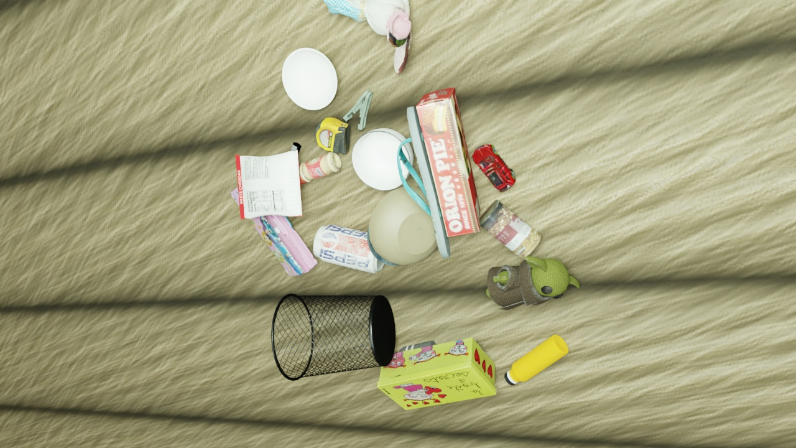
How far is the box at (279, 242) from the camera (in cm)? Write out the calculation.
Edge pixels: (265, 216), (306, 272)
True span across the view ≈ 14.7 cm
Span in pixels = √((306 - 265)² + (272 - 216)²) = 69 px
Focal length ≈ 570 px
Distance = focal length · true span / span in pixels = 570 · 14.7 / 69 = 121.4 cm
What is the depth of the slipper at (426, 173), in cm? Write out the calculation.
Edge pixels: (408, 107), (445, 258)
True span across the view ≈ 26.8 cm
Span in pixels = √((445 - 408)² + (258 - 107)²) = 155 px
Distance = focal length · true span / span in pixels = 570 · 26.8 / 155 = 98.6 cm
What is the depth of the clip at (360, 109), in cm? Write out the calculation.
Edge pixels: (371, 91), (345, 121)
True span across the view ≈ 7.4 cm
Span in pixels = √((371 - 345)² + (121 - 91)²) = 40 px
Distance = focal length · true span / span in pixels = 570 · 7.4 / 40 = 105.5 cm
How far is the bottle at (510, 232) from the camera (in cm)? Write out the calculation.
Edge pixels: (485, 210), (534, 250)
True span across the view ≈ 11.3 cm
Span in pixels = √((534 - 485)² + (250 - 210)²) = 63 px
Distance = focal length · true span / span in pixels = 570 · 11.3 / 63 = 102.2 cm
